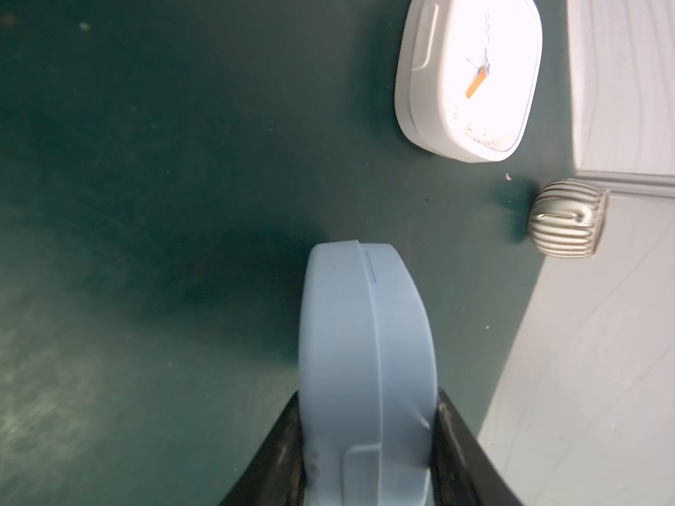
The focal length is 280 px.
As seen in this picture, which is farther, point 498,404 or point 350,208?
point 498,404

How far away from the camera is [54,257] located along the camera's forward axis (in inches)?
3.82

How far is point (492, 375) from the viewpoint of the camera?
46.6cm

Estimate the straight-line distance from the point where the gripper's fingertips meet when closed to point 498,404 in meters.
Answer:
0.527

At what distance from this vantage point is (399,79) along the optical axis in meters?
0.162

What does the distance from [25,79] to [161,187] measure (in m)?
0.039

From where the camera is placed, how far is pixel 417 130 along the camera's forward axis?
0.532 ft

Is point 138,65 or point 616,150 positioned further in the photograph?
point 616,150

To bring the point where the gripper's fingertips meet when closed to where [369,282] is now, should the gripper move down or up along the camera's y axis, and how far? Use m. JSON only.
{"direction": "up", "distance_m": 0.040}

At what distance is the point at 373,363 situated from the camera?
0.253 ft

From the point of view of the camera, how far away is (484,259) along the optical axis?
327 mm

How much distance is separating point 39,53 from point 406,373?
0.131 metres

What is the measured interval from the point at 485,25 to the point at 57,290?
227mm

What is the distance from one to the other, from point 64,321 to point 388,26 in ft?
0.636

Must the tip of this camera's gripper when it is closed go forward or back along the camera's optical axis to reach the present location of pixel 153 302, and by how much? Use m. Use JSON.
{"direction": "forward", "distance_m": 0.022}

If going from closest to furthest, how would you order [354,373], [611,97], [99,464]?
1. [354,373]
2. [99,464]
3. [611,97]

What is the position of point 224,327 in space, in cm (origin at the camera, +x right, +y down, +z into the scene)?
(-5.2, 3.3, 13.8)

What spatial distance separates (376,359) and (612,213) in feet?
2.206

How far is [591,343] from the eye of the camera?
0.453 meters

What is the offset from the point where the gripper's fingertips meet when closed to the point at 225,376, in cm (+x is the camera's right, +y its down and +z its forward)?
(-6.3, 0.7, 4.9)

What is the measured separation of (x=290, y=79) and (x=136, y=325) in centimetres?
11.5

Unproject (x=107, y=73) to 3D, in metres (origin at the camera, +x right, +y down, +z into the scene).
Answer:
(-0.071, -0.052, 0.094)

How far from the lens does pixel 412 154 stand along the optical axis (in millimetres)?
198

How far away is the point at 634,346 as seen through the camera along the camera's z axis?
0.420m

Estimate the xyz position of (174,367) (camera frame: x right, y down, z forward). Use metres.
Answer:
(-0.069, 0.046, 0.128)

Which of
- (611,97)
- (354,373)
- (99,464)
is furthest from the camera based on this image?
(611,97)

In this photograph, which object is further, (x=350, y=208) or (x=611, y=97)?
(x=611, y=97)
